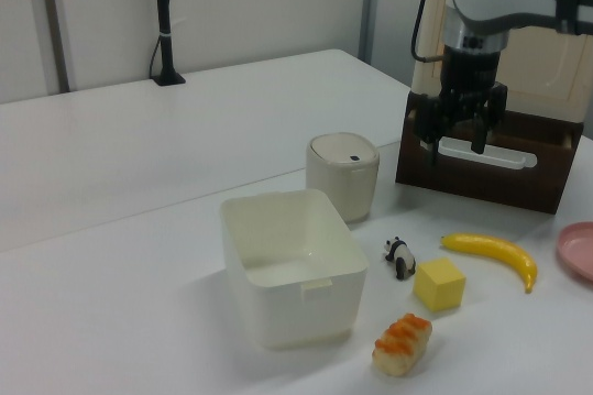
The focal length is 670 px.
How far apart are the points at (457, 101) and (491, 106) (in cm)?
8.9
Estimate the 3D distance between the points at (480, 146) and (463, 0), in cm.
30.9
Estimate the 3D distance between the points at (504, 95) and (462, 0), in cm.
26.0
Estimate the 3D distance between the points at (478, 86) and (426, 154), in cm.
12.0
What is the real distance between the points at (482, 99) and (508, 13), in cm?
24.5
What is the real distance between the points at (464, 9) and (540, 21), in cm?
8.7
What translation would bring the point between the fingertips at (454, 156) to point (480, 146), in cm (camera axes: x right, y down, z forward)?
3.9, -1.6, 1.3
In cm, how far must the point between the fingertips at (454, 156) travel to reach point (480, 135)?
5.0
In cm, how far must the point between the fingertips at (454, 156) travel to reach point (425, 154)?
5.7
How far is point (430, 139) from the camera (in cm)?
92.2
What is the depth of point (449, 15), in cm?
85.4
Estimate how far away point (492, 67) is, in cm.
87.8
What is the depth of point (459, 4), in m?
0.730
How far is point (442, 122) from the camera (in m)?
0.919
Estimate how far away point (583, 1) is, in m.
0.641
